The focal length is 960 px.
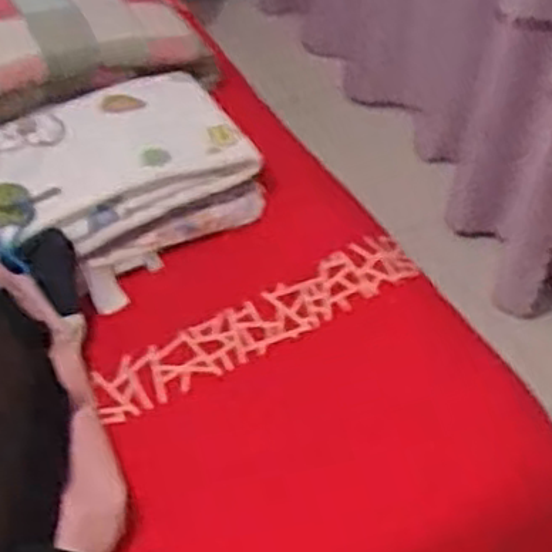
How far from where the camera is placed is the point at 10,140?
1600 mm

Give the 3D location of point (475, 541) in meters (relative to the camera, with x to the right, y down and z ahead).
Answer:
(0.290, 0.385, 1.399)

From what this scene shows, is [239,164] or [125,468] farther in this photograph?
[239,164]

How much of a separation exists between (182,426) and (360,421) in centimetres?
26.9

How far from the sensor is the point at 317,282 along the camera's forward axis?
156.9 centimetres

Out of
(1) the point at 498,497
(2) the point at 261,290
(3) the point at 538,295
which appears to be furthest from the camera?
(3) the point at 538,295

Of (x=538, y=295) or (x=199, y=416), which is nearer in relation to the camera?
(x=199, y=416)

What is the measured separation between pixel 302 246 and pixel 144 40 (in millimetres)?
473

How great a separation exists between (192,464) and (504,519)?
0.46 m

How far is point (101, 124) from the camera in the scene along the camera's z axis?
63.75 inches

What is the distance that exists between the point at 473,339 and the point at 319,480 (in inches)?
13.06

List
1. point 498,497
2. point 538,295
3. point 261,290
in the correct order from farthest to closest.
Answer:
point 538,295
point 261,290
point 498,497

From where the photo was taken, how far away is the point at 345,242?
165.0cm

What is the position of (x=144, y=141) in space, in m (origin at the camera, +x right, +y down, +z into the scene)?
(-0.221, -0.226, 1.610)

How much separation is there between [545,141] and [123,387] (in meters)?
1.13

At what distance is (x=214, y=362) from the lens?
151.6cm

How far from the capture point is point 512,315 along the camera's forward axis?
226.1cm

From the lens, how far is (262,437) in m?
1.45

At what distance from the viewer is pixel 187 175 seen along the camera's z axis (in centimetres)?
160.7

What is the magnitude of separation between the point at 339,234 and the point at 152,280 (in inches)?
13.29

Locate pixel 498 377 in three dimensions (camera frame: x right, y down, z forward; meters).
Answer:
(0.338, 0.154, 1.464)

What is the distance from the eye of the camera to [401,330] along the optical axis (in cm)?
152.3

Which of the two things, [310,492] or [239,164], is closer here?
[310,492]
